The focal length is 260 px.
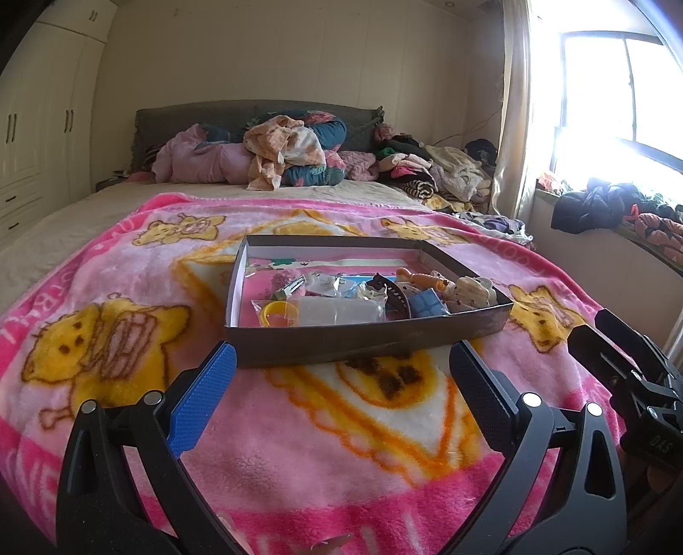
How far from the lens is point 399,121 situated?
2.143 metres

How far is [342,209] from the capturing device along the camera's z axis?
76.6cm

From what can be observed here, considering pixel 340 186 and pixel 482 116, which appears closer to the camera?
pixel 340 186

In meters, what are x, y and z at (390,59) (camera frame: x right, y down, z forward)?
(0.467, -2.009, 1.846)

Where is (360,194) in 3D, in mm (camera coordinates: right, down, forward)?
(85, -351, 1148)

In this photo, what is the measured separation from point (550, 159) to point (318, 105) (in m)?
2.204

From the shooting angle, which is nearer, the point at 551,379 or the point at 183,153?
the point at 551,379

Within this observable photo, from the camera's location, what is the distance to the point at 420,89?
2.017 m

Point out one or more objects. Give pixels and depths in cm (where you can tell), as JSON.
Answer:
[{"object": "dark hair band", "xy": [394, 297]}, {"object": "pink cartoon blanket", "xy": [299, 431], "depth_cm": 15.3}, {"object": "blue block", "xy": [428, 304], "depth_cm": 24.8}, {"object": "shallow dark cardboard box", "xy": [366, 337], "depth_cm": 20.8}, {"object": "clear bag", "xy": [275, 314]}]

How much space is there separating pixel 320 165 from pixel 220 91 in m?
1.477

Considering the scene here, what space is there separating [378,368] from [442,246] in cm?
40.9

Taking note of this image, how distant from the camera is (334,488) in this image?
119mm

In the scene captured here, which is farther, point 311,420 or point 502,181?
point 502,181

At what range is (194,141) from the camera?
145.1 cm

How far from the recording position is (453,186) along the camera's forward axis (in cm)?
164.2

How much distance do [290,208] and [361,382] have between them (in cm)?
53.9

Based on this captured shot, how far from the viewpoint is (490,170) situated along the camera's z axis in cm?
170.2

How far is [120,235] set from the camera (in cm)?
40.4
